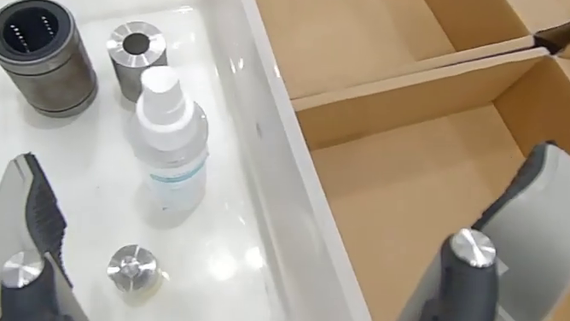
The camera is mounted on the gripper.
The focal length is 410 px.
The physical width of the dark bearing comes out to fifty-one millimetres.
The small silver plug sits two hundred seventeen millimetres from the camera.
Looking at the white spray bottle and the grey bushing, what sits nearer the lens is the white spray bottle.
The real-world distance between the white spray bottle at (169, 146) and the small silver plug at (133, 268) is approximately seventy-five millimetres.
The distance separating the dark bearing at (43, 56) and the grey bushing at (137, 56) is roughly fifty-six millimetres.
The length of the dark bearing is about eighty-two millimetres.
